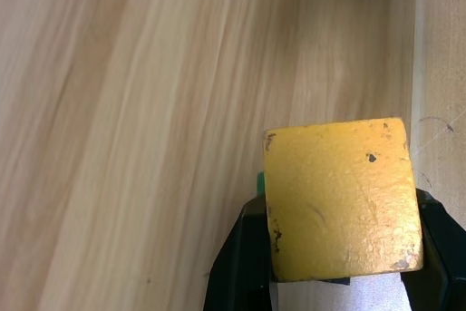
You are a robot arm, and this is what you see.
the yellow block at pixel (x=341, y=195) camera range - 0.094 m.
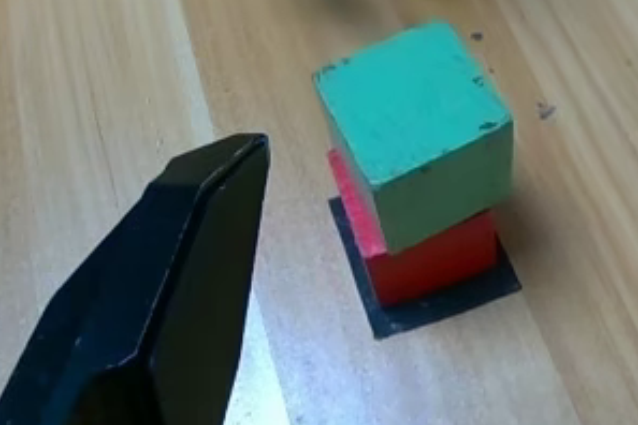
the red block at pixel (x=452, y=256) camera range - 0.255 m.
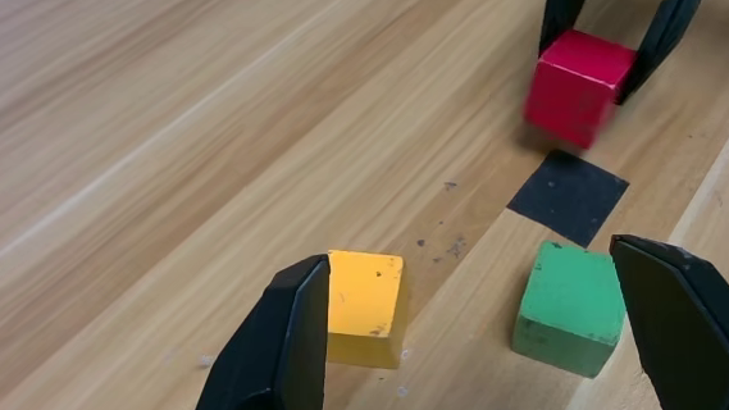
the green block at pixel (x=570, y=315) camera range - 0.206 m.
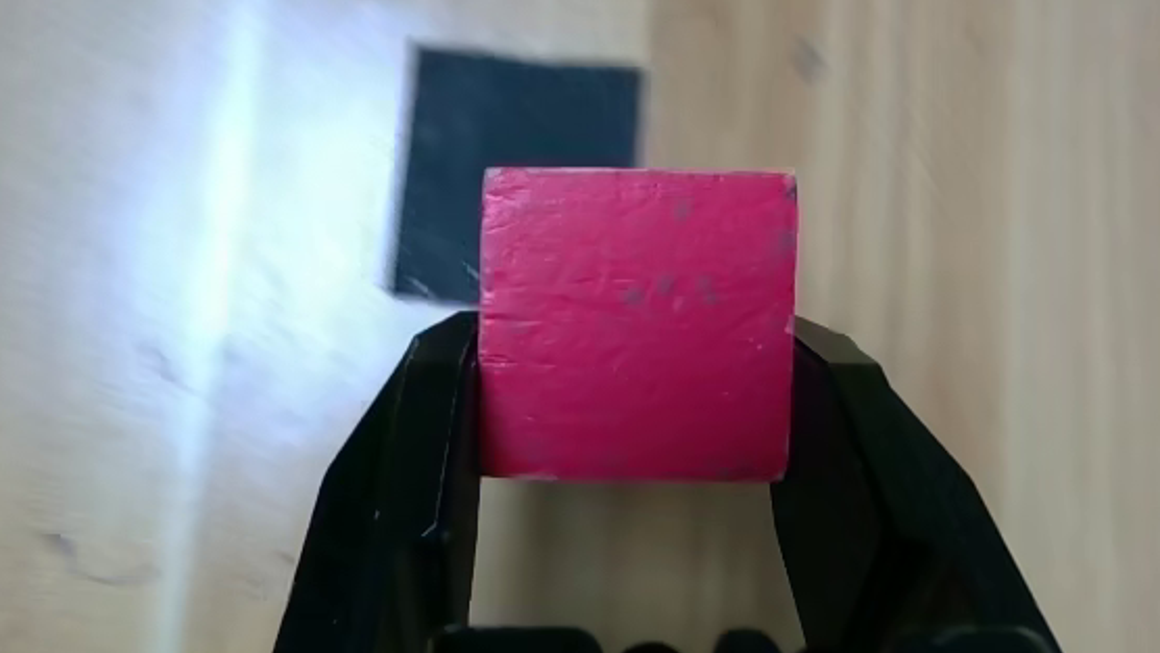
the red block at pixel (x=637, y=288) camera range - 0.102 m.
